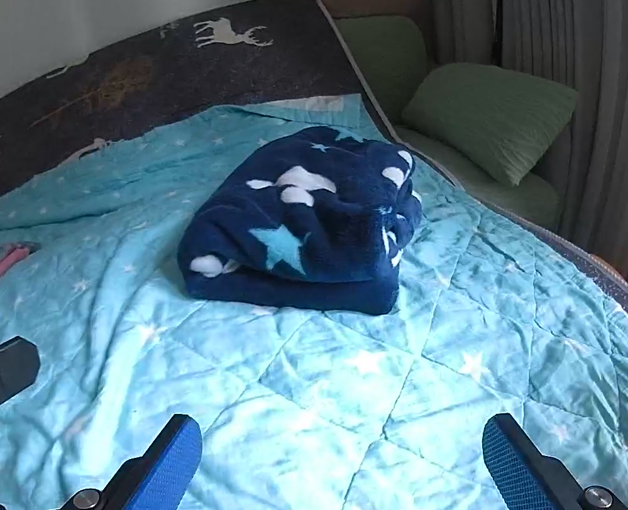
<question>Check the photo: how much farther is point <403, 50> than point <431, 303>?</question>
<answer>0.933 m</answer>
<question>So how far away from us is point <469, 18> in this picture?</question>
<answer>1.124 m</answer>
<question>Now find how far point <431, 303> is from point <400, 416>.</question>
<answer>0.117 m</answer>
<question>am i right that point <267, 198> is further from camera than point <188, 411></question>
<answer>yes</answer>
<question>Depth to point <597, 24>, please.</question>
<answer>0.698 m</answer>
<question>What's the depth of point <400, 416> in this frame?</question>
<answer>0.219 m</answer>
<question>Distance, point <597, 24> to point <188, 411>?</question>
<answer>1.202 m</answer>
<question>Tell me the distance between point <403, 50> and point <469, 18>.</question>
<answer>0.276 m</answer>
